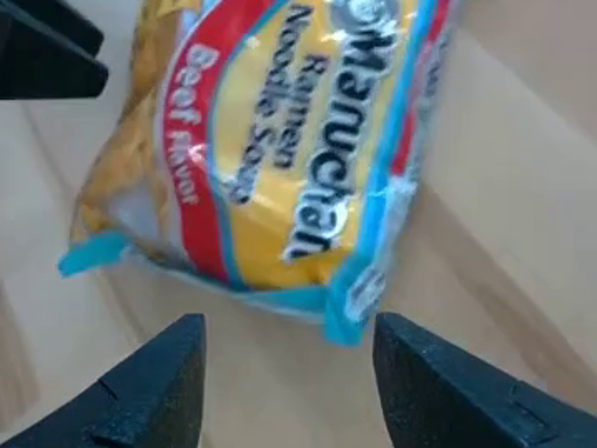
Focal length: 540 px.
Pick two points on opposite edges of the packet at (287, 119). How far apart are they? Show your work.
Physical size ≈ 10.3 cm
Endpoints: (130, 79), (423, 154)
Size in pixels = sqrt((423 - 130)^2 + (154 - 79)^2) = 302 px
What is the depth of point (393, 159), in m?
0.16
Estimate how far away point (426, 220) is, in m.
0.18
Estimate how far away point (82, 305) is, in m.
0.24
